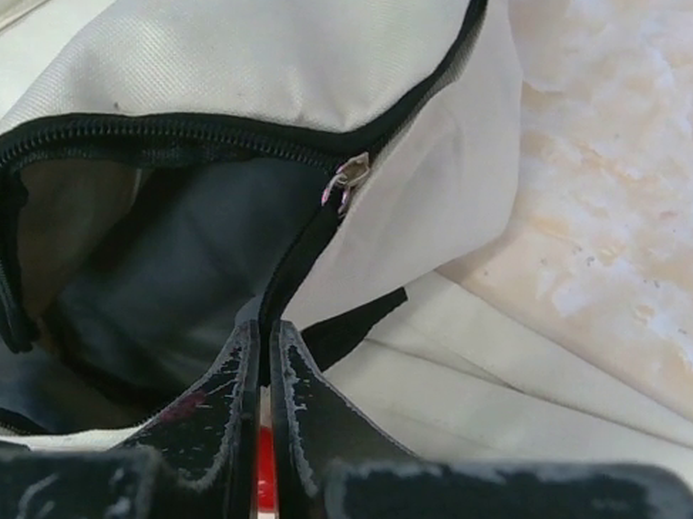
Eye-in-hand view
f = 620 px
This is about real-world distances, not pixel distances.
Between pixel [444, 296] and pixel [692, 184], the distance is 12.0cm.
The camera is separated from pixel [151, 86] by 14.6cm.
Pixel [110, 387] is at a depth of 27.1cm.
